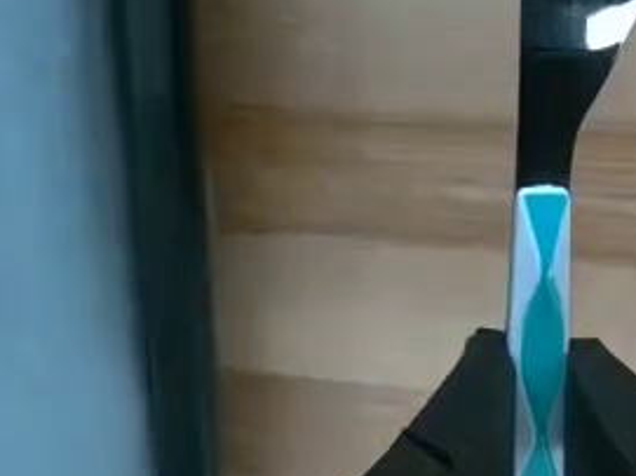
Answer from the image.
What's nearer the camera in this picture, the teal-handled spoon at <540, 113> or the spot at pixel <5, 336>?
=> The teal-handled spoon at <540, 113>
What distance is the spot at pixel <454, 22> from the camera at?
=> Approx. 0.123 metres
what depth is the spot at pixel <388, 313> at
=> Approx. 0.148 metres
How far are the spot at pixel <34, 184> and the teal-handled spoon at <540, 113> from each other?
=> Approx. 0.095 metres
